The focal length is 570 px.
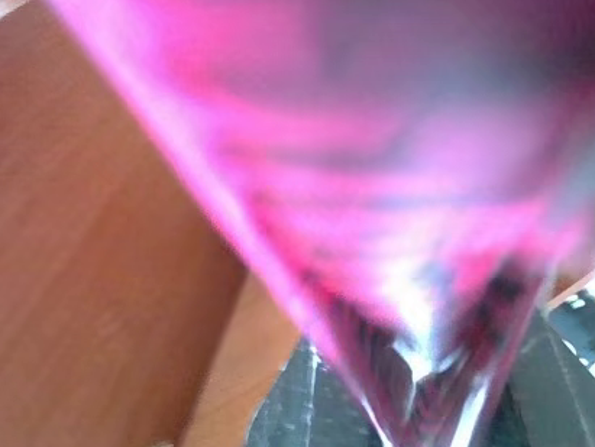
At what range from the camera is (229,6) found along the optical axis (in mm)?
68

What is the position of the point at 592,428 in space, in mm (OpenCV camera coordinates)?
(33, 23, 61)

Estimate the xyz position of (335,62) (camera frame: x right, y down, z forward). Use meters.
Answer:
(0.005, -0.022, 0.079)

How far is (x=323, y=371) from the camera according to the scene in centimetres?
7.1

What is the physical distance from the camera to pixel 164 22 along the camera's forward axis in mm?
68

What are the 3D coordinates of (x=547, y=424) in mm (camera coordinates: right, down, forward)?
(28, 23, 61)

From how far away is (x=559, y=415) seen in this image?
0.06m

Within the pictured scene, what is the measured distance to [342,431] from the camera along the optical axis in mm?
64

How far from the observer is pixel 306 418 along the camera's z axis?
0.07m

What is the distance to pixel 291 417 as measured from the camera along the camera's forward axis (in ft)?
0.22

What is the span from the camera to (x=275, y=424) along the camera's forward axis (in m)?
0.07

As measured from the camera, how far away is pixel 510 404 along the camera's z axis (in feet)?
0.21
